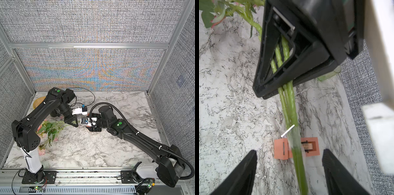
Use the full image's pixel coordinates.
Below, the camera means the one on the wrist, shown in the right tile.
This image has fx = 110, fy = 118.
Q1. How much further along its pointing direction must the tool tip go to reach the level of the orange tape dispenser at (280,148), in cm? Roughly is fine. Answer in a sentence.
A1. To be level with the orange tape dispenser at (280,148), the gripper must still advance 12 cm.

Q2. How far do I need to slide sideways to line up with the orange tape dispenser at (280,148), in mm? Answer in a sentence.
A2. The sideways correction needed to align the end effector with the orange tape dispenser at (280,148) is 28 mm to the left.

